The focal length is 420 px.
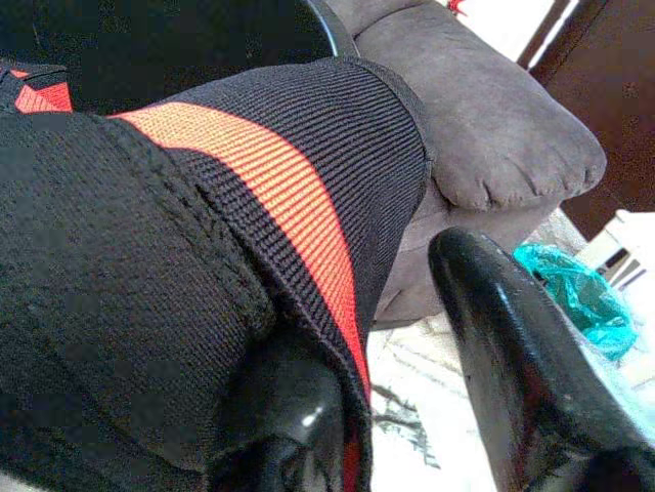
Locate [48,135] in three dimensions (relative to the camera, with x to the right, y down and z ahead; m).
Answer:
(-0.041, -0.016, 0.060)

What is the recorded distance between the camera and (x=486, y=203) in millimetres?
676

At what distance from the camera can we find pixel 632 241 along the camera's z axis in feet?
3.246

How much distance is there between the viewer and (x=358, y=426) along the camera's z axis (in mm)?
63

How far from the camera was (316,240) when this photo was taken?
0.070m

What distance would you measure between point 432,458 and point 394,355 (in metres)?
0.210

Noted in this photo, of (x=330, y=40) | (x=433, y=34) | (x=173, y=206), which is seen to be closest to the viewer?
(x=173, y=206)

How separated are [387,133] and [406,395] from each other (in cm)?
83.1

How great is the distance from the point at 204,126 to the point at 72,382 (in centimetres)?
4.5

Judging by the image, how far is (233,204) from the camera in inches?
2.39

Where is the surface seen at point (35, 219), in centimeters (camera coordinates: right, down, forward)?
(-3.9, -0.3, 5.5)

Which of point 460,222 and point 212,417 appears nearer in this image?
point 212,417

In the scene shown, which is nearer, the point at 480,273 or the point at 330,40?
the point at 480,273

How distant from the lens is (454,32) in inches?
34.08

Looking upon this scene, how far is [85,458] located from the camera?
0.066 metres

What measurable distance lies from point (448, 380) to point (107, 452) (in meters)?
0.931

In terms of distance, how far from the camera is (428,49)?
83.7cm

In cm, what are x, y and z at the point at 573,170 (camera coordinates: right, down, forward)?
(40.1, -11.5, 66.9)

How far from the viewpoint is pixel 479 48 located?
32.34 inches

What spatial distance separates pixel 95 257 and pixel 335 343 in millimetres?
35

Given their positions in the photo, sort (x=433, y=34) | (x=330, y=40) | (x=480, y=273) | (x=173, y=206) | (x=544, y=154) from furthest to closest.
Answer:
(x=433, y=34)
(x=544, y=154)
(x=330, y=40)
(x=480, y=273)
(x=173, y=206)

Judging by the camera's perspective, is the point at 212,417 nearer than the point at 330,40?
Yes
